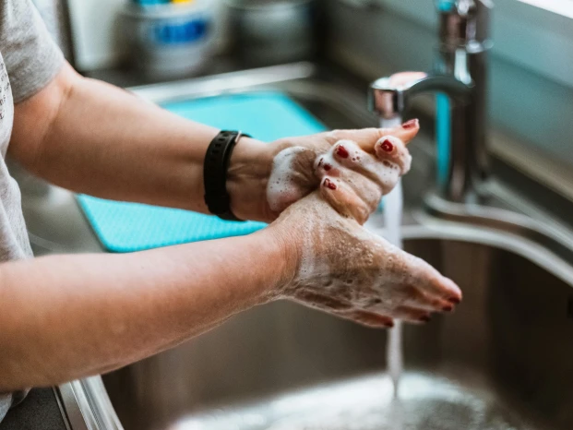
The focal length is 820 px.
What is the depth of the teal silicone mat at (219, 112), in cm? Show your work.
Endpoints: (76, 199), (324, 126)
Real span ≈ 31.9 cm
Apparent span = √((324 - 76)² + (199 - 126)²) = 259 px
Depth = focal length × real span / apparent span = 820 × 31.9 / 259 = 101.0 cm
